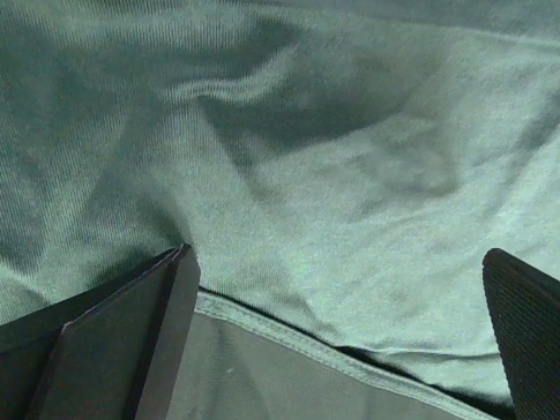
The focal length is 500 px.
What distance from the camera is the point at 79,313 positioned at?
0.321ft

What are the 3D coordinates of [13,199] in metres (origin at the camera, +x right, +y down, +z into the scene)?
(-0.070, -0.003, 0.141)

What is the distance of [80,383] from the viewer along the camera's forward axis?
91mm

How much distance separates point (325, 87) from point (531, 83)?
0.064 m

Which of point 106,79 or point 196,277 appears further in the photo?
point 196,277

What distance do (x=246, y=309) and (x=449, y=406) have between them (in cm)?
12.7

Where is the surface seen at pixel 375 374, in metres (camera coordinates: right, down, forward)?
(0.041, 0.070, 0.210)

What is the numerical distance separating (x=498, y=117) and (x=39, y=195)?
0.436 ft

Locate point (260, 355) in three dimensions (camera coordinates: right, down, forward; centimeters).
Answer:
(-0.7, 5.5, 19.2)

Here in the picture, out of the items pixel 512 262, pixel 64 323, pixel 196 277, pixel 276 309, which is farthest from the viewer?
pixel 276 309

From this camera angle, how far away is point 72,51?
0.394ft

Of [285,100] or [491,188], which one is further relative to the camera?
[491,188]

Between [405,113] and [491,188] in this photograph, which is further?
[491,188]

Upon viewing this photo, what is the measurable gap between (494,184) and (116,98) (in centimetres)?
11.8

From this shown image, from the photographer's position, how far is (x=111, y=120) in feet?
0.430

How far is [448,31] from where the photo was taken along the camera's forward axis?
0.127m

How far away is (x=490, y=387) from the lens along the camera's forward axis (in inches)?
9.13

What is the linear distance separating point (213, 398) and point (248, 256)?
73 millimetres

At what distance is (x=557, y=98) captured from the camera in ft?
0.469

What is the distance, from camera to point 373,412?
22.8cm

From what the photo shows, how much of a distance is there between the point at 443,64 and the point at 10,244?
131 millimetres

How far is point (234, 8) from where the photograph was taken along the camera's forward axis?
0.388 ft

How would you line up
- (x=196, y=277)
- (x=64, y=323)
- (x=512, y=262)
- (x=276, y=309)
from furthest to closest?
(x=276, y=309), (x=196, y=277), (x=512, y=262), (x=64, y=323)
